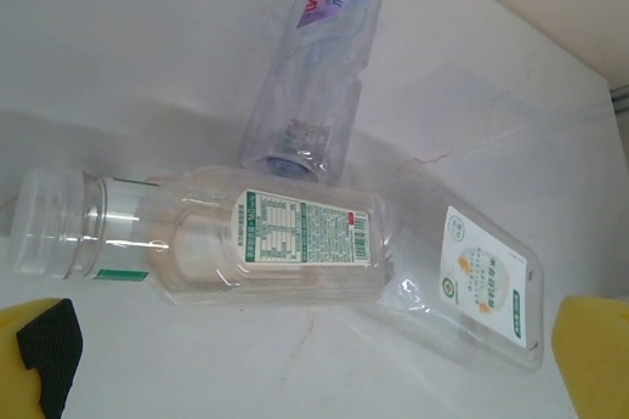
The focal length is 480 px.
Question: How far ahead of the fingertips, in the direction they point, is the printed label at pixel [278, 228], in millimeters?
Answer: That'd be 98 mm.

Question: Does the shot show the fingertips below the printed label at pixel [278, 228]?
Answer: Yes.

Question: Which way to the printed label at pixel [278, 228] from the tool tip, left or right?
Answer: Hmm, left.

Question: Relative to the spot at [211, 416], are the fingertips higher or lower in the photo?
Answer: The fingertips are higher in the photo.

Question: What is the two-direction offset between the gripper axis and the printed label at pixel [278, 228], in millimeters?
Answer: It's 14 mm to the left and 48 mm down.

